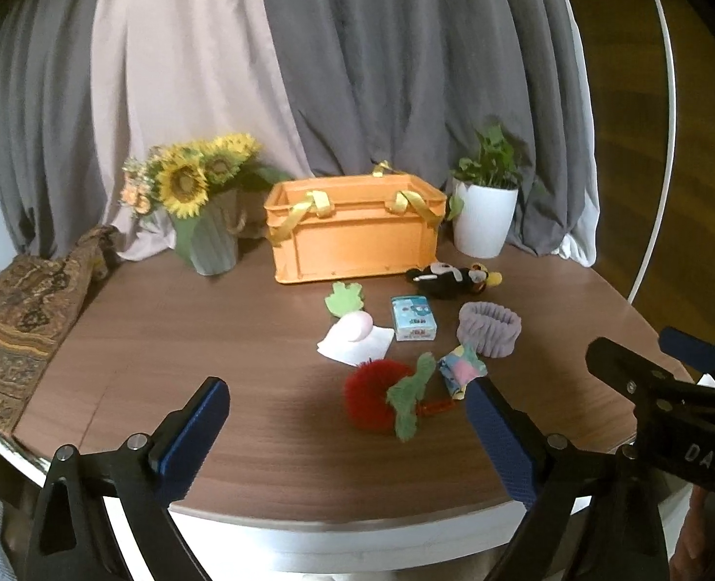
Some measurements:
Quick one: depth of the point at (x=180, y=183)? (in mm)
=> 393
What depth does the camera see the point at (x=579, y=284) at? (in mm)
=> 504
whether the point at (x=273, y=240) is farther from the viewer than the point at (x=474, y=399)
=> Yes
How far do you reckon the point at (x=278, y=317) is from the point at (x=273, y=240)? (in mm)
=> 129
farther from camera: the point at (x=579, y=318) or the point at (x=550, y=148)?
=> point at (x=550, y=148)
